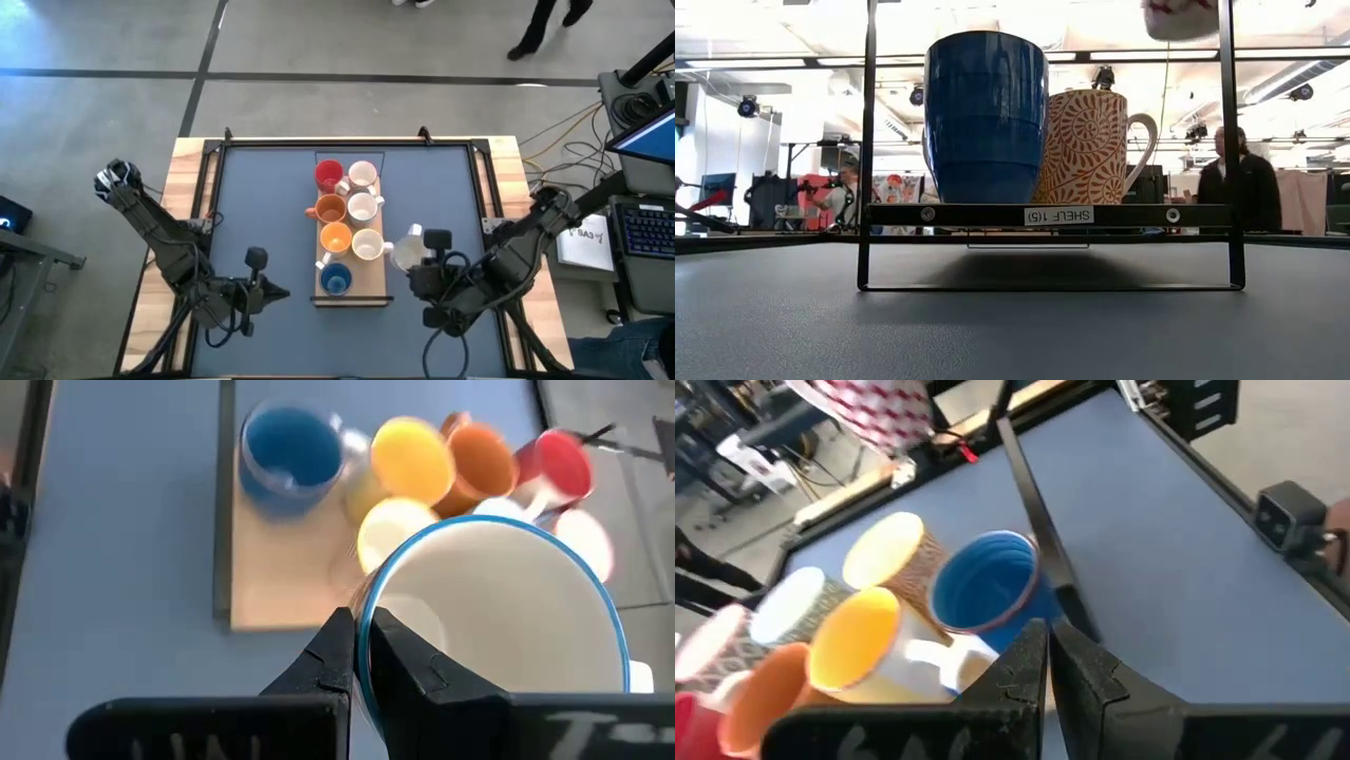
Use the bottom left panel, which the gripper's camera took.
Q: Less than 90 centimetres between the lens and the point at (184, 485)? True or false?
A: true
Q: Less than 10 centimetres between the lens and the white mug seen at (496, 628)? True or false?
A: false
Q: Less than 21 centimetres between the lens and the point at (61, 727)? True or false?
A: false
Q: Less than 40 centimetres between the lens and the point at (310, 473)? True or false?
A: true
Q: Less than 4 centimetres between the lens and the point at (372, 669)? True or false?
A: false
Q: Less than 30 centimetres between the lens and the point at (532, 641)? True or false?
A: true
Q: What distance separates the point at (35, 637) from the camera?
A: 31.9 centimetres
